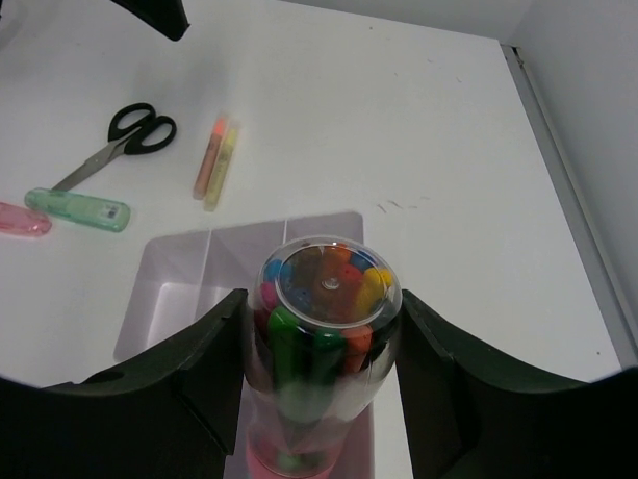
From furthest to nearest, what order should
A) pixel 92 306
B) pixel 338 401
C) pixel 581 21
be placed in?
pixel 581 21
pixel 92 306
pixel 338 401

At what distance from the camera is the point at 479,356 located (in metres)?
0.088

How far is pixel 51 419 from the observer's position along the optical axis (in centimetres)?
4.4

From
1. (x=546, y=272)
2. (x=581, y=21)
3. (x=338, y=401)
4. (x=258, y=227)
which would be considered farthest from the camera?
(x=581, y=21)

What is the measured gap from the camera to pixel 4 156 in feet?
1.276

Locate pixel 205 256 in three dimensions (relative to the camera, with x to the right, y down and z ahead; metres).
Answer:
(-0.079, 0.012, 0.286)

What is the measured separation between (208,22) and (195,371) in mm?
571

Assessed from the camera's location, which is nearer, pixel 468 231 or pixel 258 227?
pixel 258 227

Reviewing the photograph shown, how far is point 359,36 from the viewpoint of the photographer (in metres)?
0.591

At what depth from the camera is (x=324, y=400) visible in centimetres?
11.8

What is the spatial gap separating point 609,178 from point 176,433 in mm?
586

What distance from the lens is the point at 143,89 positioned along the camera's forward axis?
464mm

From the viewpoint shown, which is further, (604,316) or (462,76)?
(462,76)

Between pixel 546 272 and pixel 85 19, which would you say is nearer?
pixel 546 272

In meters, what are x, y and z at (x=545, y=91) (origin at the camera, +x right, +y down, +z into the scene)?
(0.352, -0.231, 0.625)

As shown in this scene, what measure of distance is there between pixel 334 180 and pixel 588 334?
0.996 ft

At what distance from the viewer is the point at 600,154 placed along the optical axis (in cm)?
51.6

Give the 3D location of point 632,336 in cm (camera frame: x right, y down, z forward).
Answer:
(34.1, 10.6, 43.2)

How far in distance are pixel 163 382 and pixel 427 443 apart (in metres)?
0.065

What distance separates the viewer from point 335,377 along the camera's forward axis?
11.2cm

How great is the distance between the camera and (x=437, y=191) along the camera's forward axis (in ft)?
1.524

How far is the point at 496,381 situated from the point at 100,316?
1.096ft

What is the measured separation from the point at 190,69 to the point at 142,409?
506 mm
